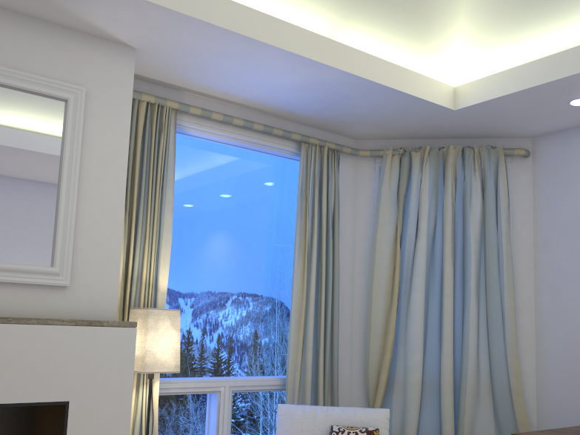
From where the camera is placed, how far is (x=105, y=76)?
127 inches

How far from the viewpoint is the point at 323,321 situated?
167 inches

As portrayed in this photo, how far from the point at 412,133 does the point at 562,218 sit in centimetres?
114

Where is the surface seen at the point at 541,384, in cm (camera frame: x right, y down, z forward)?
(165, 110, 425)

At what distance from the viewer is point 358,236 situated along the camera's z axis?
15.3ft

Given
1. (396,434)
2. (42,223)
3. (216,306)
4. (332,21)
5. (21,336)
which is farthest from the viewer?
(396,434)

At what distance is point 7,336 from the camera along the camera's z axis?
272 cm

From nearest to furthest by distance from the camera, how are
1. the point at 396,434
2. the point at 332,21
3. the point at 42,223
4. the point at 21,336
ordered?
the point at 21,336 < the point at 42,223 < the point at 332,21 < the point at 396,434

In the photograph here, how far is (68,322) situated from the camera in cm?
288

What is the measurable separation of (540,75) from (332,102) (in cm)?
119

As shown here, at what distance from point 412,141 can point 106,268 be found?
249cm

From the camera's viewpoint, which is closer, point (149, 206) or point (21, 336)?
point (21, 336)

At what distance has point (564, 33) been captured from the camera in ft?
11.8

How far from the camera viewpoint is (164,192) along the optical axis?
12.1 feet

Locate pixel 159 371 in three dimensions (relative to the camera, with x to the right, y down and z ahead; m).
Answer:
(-0.65, 0.76, 3.23)

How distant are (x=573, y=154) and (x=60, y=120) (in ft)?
10.4

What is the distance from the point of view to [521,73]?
3720 mm

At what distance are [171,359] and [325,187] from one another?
66.1 inches

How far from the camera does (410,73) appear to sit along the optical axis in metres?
3.86

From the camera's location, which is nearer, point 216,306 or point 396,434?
point 216,306

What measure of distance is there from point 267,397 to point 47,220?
1.84 meters

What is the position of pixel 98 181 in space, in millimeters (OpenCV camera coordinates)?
(-915, -169, 3144)
